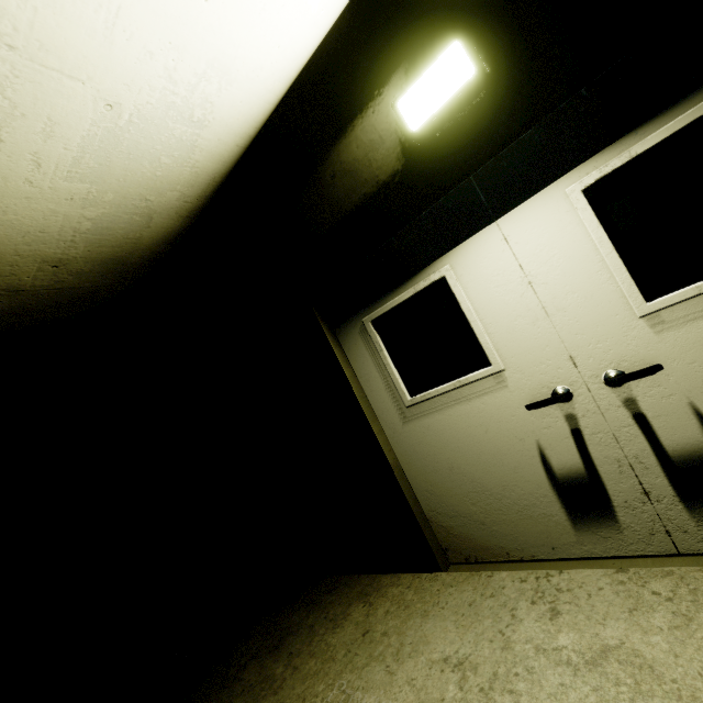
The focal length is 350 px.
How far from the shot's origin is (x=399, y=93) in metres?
2.19

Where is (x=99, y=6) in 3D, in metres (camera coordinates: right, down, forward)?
(-1.03, -1.41, 1.43)

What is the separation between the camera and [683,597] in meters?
1.73

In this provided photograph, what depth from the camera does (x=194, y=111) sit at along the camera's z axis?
6.75 ft

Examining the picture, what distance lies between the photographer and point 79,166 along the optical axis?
2043 mm

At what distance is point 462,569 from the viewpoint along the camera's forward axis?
275cm

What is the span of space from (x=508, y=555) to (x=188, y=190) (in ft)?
11.7

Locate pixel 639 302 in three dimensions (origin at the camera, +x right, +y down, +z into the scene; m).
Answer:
(1.49, -0.25, 1.82)

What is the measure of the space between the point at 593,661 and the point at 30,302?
14.8 feet

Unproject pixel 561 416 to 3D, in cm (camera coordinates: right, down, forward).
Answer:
(129, 40, 216)

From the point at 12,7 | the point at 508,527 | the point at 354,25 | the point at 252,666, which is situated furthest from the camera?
the point at 252,666

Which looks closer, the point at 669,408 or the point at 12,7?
the point at 12,7

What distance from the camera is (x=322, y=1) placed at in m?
1.82

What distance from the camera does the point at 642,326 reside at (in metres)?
1.85

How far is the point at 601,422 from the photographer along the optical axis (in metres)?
2.05

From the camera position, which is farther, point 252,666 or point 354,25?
point 252,666

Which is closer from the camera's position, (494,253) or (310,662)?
(494,253)

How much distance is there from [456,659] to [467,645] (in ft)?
0.34

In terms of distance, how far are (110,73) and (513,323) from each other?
2507mm

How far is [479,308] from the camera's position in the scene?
7.56 ft

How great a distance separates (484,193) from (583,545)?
2304mm

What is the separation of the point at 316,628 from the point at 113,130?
3.75 meters

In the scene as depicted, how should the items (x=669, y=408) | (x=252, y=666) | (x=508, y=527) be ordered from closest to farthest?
(x=669, y=408) < (x=508, y=527) < (x=252, y=666)
